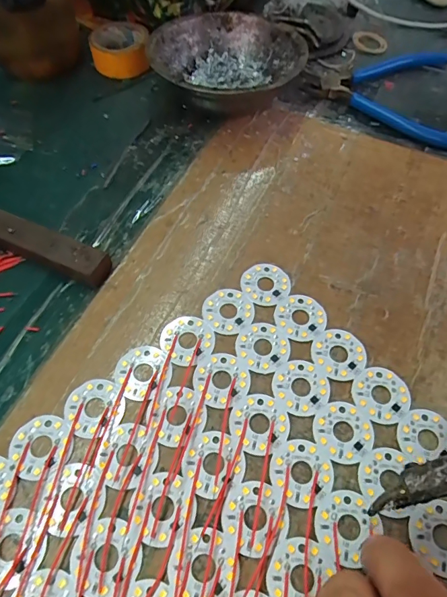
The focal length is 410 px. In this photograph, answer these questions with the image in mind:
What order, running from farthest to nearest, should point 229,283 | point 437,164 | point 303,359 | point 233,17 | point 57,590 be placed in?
1. point 233,17
2. point 437,164
3. point 229,283
4. point 303,359
5. point 57,590

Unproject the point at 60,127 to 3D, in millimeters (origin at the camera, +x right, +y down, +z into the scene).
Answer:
(-134, -141, 338)

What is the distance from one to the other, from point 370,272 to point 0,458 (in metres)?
0.24

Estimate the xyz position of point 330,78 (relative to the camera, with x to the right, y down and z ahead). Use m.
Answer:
(0.094, -0.194, 0.363)

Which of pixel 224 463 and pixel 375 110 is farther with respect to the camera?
pixel 375 110

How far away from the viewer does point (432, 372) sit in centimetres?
23.2

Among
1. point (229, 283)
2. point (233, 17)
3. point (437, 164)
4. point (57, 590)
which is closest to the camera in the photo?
point (57, 590)

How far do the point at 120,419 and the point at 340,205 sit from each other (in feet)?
0.68

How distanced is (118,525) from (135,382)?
0.07m

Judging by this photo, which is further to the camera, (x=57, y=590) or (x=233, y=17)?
(x=233, y=17)

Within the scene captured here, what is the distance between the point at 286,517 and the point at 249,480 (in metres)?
0.02

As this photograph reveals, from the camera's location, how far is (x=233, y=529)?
0.618 ft

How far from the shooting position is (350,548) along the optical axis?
186 millimetres

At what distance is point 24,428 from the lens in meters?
0.21

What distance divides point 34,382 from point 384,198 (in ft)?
0.86

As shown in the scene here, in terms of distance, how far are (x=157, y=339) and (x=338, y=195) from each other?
6.74 inches

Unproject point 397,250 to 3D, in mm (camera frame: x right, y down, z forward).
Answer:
(117, -32, 277)

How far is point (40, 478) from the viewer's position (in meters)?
0.20

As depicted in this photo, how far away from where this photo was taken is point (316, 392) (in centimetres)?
22.3

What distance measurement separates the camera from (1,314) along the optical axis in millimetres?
250

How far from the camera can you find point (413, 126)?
33.6 centimetres

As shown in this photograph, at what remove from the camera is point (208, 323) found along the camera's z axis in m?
0.24

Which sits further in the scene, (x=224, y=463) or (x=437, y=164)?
(x=437, y=164)
